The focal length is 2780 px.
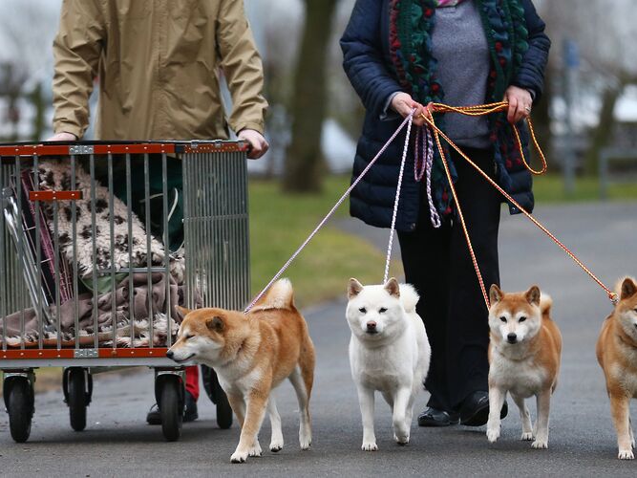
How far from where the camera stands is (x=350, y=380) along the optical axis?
1706 cm

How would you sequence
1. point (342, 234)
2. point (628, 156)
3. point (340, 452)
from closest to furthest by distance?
point (340, 452) → point (342, 234) → point (628, 156)

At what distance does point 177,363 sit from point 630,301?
2.09 metres

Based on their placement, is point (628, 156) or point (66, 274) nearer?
point (66, 274)

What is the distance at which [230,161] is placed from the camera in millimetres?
13003

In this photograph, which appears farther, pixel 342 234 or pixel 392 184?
pixel 342 234

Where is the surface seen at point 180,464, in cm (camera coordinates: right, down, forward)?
(-55, 90, 1114)

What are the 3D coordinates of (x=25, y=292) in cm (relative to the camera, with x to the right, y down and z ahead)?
(-132, 24, 1253)

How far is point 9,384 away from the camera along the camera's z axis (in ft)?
41.4

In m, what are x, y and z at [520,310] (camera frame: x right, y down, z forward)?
(0.82, 0.29, 11.27)

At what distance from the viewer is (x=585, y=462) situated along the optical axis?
11064 millimetres

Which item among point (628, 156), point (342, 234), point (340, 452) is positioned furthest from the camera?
point (628, 156)

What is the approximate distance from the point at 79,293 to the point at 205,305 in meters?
0.57

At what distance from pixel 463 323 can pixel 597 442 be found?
3.33ft

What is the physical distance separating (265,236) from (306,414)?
85.9 feet

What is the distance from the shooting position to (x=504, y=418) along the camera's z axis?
43.4 ft

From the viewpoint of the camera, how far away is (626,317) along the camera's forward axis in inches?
434

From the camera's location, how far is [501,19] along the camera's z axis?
12691 millimetres

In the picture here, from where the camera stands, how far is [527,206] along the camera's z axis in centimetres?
1307

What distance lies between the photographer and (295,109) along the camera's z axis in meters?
60.0

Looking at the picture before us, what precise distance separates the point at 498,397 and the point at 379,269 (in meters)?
18.8

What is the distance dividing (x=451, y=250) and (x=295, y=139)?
46.2 m
